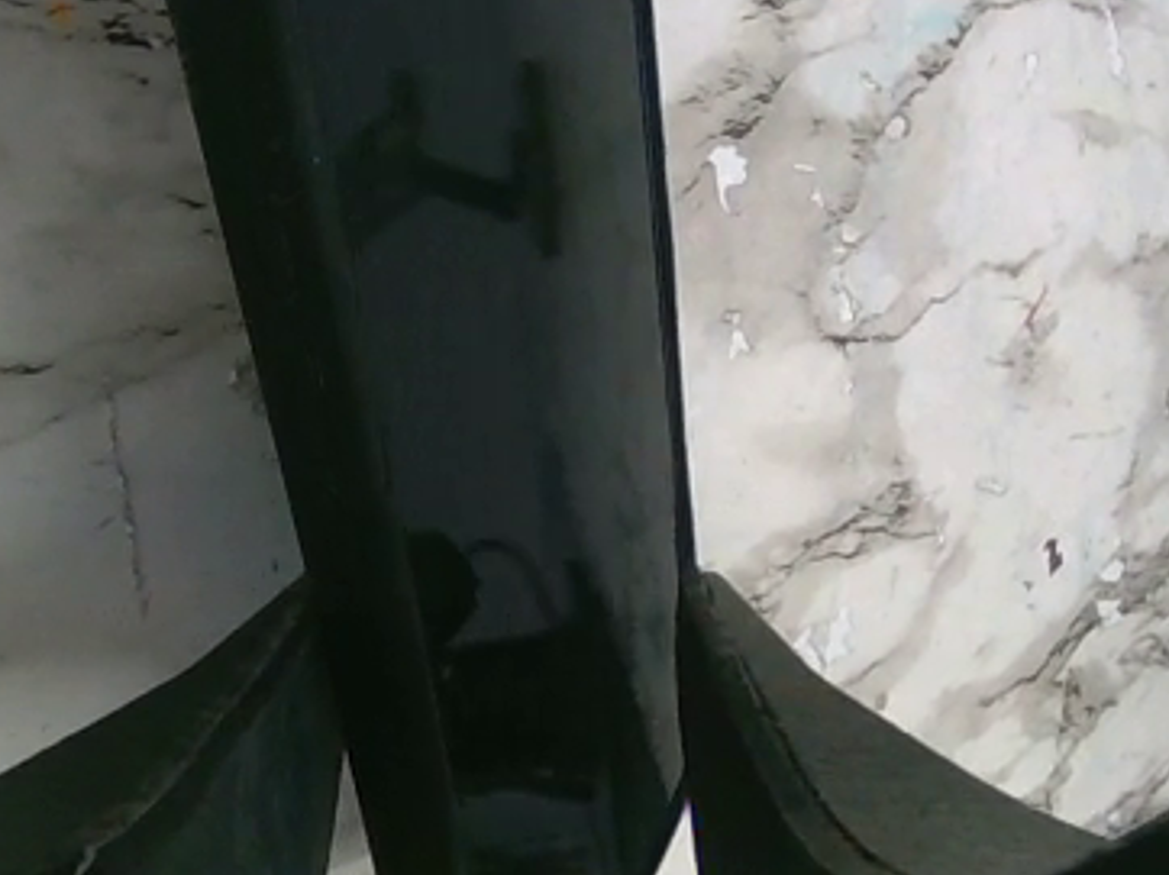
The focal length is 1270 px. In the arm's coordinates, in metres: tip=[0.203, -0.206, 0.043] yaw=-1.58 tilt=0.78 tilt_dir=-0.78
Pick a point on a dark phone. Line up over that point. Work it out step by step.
Dark phone: at (469, 295)
Spot straight below the gripper: (515, 598)
Gap right in the image ~ -0.007 m
Gap up in the image ~ 0.038 m
Image right, in the arm's axes = (cos(yaw), sin(yaw)) = (cos(-1.58), sin(-1.58)) = (-0.009, -1.000)
Image up, in the arm's axes = (-sin(yaw), cos(yaw)) = (1.000, -0.009)
Move = gap right * image right + gap up * image up = -0.007 * (-0.009, -1.000) + 0.038 * (1.000, -0.009) = (0.038, 0.007) m
New position = tip + move = (0.203, -0.206) + (0.038, 0.007) = (0.241, -0.199) m
Distance to move = sqrt(0.038**2 + 0.007**2) = 0.039 m
Lined up before the move (within 0.02 m)? 0.039 >= 0.02, so no
